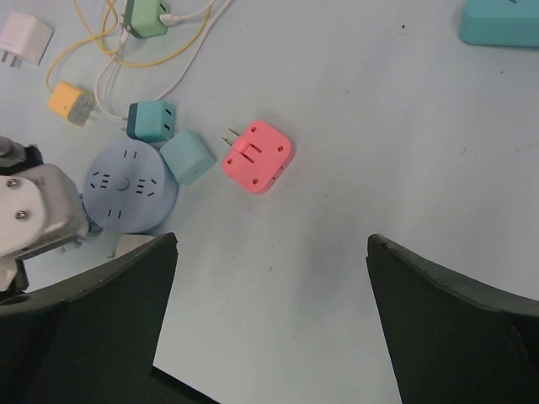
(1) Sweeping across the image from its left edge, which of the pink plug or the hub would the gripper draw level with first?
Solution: the hub
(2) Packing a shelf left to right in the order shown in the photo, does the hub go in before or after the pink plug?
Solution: before
